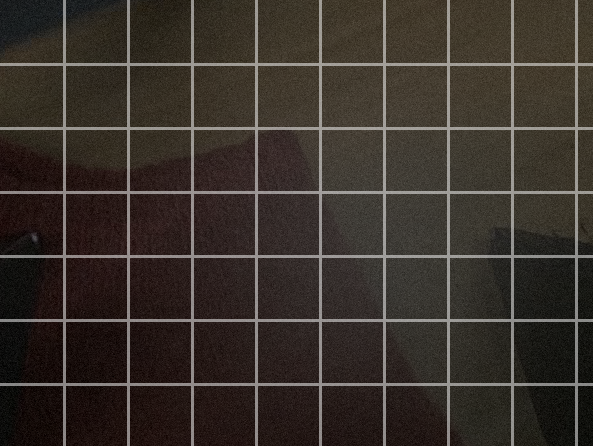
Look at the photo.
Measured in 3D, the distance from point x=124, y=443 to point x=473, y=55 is 99 millimetres.
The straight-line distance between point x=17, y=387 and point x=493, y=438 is 66 millimetres.
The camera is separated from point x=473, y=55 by 136 millimetres.
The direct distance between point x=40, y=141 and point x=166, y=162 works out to 23 millimetres.
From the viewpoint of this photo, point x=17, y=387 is 83 millimetres away.
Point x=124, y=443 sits 88 millimetres from the camera.
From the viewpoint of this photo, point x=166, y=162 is 113 millimetres away.
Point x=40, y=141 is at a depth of 112 millimetres.
